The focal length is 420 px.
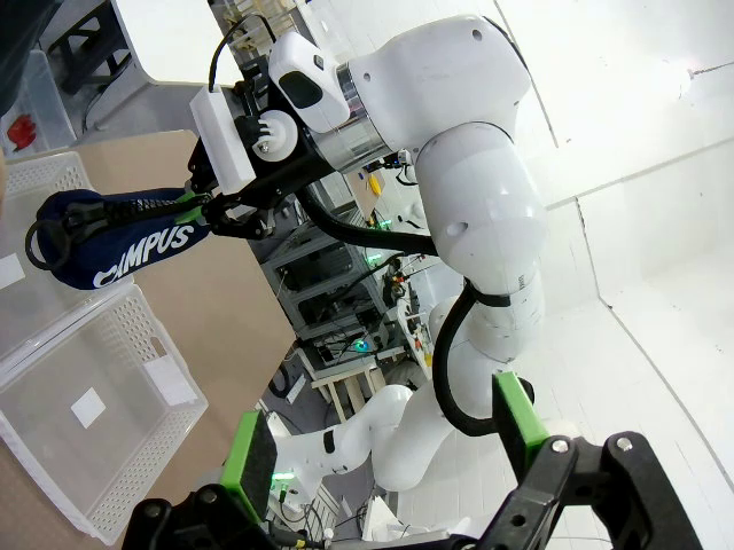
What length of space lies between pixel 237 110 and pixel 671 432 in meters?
3.170

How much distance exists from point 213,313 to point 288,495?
0.479 meters

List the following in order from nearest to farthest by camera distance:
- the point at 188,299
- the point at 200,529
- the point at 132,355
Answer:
the point at 200,529, the point at 132,355, the point at 188,299

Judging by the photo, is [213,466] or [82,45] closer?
[213,466]

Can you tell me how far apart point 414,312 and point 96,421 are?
2.258m

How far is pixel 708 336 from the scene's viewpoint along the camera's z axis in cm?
277.6

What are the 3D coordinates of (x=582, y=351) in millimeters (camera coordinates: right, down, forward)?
(2081, 683, 3690)

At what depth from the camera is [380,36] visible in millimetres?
3585

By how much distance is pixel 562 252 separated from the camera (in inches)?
166.19

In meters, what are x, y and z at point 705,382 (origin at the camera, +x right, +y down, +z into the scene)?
(2.590, 0.776, 2.390)

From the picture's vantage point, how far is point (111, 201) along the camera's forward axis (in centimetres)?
29.9

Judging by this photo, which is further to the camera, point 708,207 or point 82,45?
point 708,207

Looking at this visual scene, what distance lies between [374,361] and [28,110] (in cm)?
239.9

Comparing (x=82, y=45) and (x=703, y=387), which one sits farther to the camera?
(x=703, y=387)

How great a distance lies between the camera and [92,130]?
1095 mm

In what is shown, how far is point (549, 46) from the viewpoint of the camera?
11.109 ft

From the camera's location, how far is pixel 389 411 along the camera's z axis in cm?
84.1

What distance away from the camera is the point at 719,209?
142.94 inches

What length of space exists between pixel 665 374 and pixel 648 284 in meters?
1.656

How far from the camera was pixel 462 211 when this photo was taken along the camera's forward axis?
298 millimetres

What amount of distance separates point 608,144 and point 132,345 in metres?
4.482

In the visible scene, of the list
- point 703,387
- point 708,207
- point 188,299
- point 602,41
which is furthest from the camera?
point 708,207

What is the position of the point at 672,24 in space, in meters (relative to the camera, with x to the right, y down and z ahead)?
(3.257, -2.767, 2.958)
